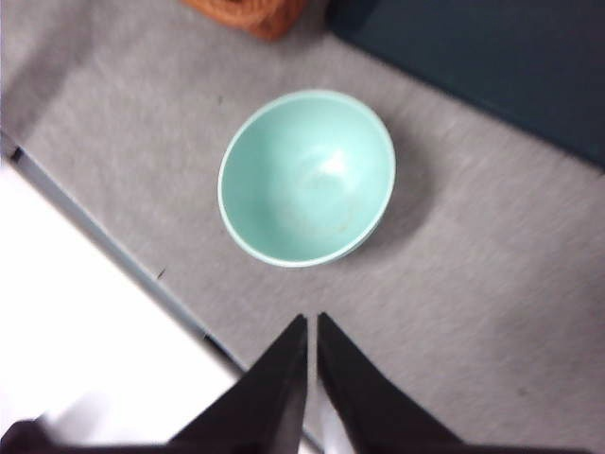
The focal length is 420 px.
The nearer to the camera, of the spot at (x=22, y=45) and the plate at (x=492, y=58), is the plate at (x=492, y=58).
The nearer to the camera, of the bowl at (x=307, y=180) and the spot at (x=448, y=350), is the spot at (x=448, y=350).
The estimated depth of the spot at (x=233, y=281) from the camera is 33.1 centimetres.
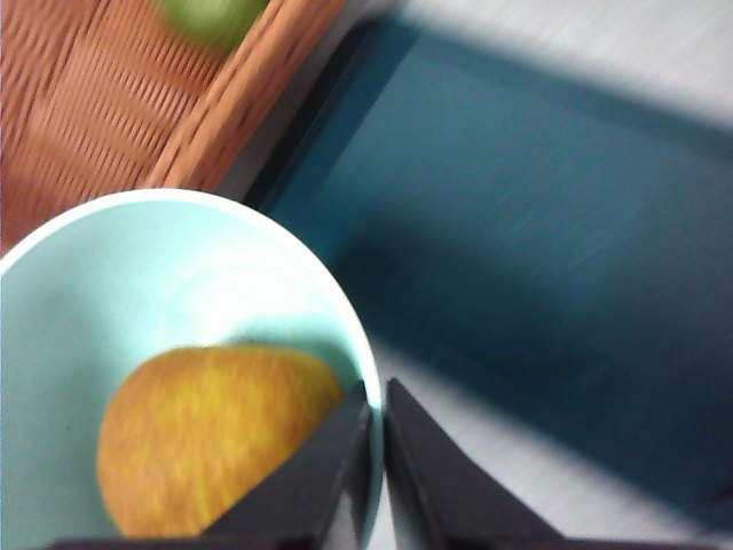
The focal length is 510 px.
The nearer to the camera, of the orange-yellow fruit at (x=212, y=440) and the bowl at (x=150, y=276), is the orange-yellow fruit.
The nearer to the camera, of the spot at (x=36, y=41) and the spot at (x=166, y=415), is the spot at (x=166, y=415).
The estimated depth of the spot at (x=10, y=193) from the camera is 30.3 centimetres.
